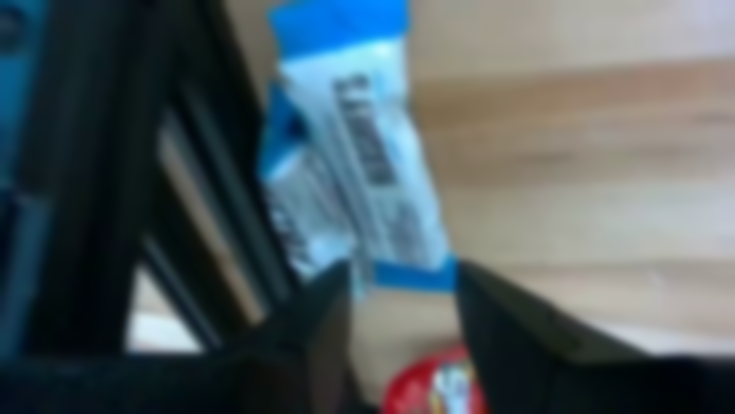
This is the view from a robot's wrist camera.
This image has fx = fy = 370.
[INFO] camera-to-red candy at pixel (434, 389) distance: 0.158 m
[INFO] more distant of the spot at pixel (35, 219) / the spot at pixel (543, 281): the spot at pixel (543, 281)
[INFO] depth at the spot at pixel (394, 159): 0.096 m
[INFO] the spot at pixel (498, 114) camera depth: 0.097 m
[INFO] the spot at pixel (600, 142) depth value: 0.094 m
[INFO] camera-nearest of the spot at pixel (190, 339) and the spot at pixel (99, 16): the spot at pixel (99, 16)
